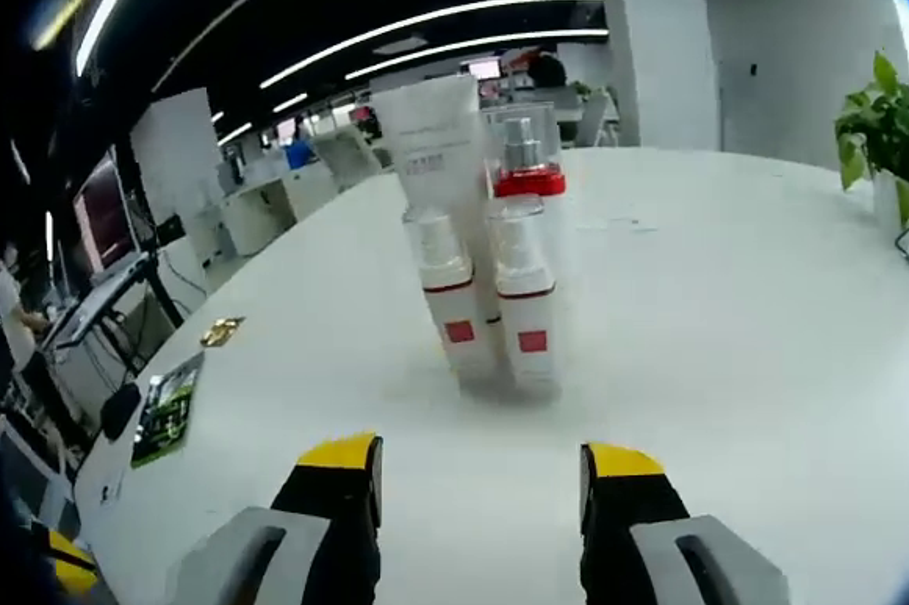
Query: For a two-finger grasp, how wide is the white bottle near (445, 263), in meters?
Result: 0.026 meters
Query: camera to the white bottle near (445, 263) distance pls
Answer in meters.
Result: 0.170 meters
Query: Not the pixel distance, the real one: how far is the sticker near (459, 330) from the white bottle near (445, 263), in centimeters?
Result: 4.0 centimeters
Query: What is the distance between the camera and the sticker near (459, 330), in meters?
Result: 0.184 meters
